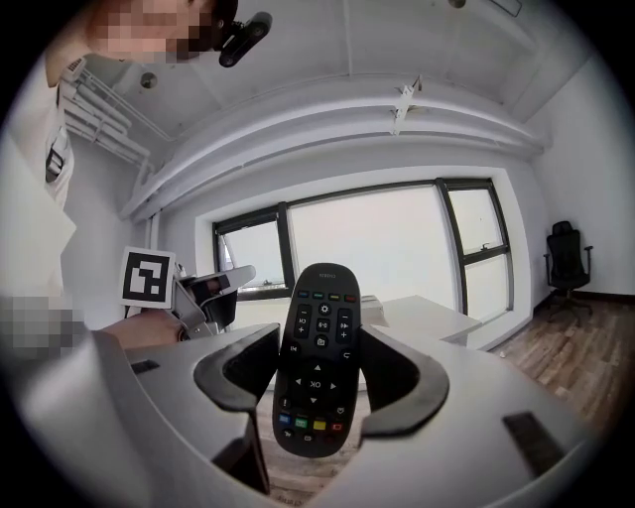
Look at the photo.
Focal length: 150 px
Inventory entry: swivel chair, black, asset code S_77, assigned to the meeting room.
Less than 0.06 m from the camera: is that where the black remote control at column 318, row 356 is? no
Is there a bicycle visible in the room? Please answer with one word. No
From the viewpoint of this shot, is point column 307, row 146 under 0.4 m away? no
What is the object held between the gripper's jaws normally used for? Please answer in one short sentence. It is normally used to operate an electronic device, such as a television, from a distance.
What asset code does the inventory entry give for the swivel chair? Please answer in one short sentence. The asset code given for the swivel chair is S_77.
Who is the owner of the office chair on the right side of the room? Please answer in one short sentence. The photo does not show who owns the office chair, so I cannot tell.
